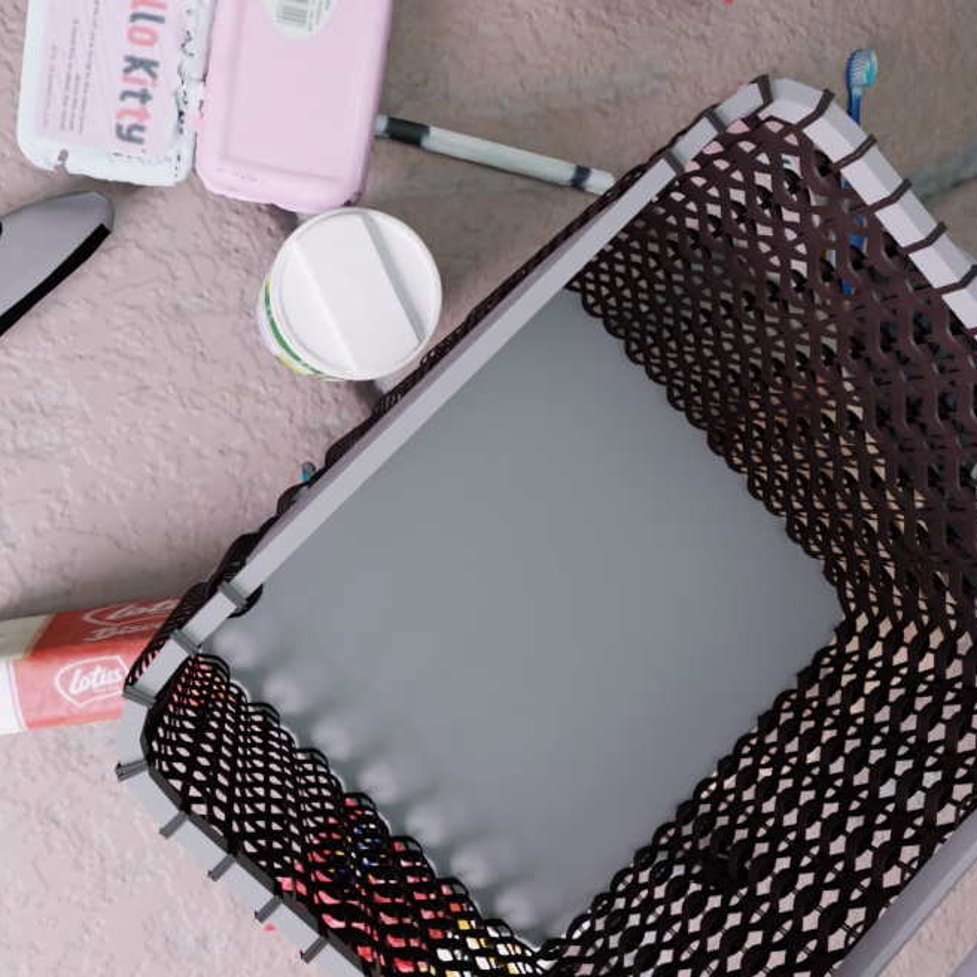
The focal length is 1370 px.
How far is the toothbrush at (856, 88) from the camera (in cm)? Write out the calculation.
Edges: (856, 50), (851, 293)
Physical size across the line of sight ~ 12.6 cm
Size in the image = sqrt((856 - 851)**2 + (293 - 50)**2) = 243 px
Distance = focal length * physical size / size in the image = 1370 * 12.6 / 243 = 71.0 cm
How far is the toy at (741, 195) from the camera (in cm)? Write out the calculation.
Edges: (769, 76), (769, 281)
Physical size across the line of sight ~ 10.1 cm
Size in the image = 281 - 76 = 205 px
Distance = focal length * physical size / size in the image = 1370 * 10.1 / 205 = 67.5 cm
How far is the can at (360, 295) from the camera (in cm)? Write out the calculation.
Edges: (258, 296), (442, 296)
Physical size across the line of sight ~ 8.0 cm
Size in the image = 442 - 258 = 184 px
Distance = focal length * physical size / size in the image = 1370 * 8.0 / 184 = 59.6 cm
